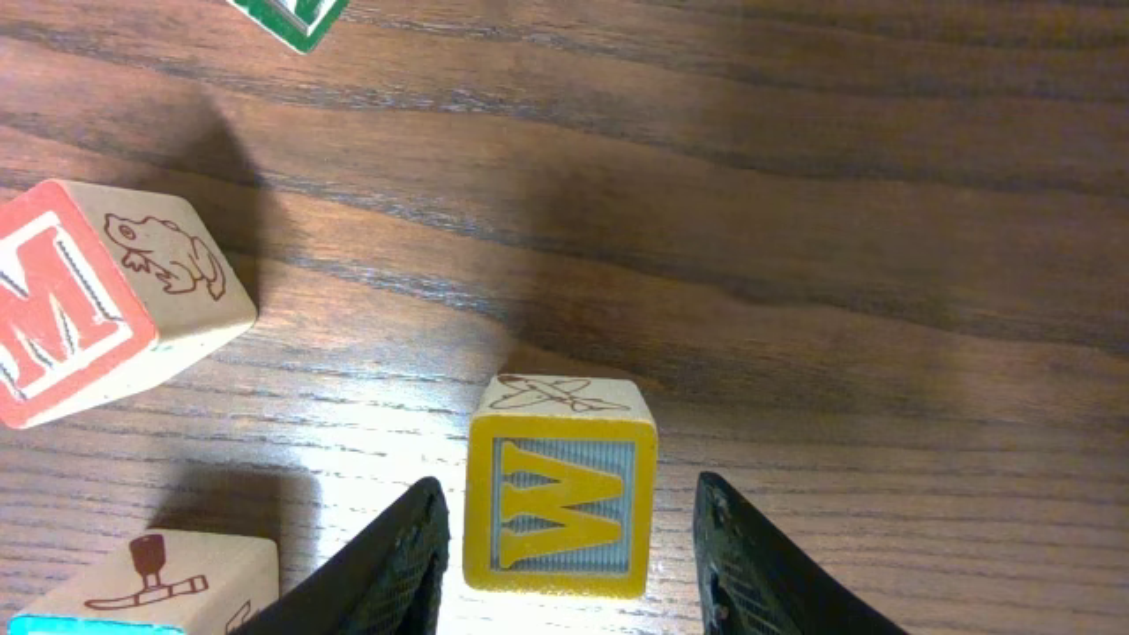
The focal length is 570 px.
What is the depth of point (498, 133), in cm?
11.4
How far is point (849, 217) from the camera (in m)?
0.115
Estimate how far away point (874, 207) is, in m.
0.114
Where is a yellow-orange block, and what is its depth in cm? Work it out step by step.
Pixel: (561, 464)
Edge pixels: (469, 479), (652, 490)
Size in pixels = √((652 - 469)² + (490 - 479)²) = 183 px
Actual size ≈ 2.8 cm
Distance = focal length · actual size / size in pixels = 570 · 2.8 / 183 = 8.7 cm
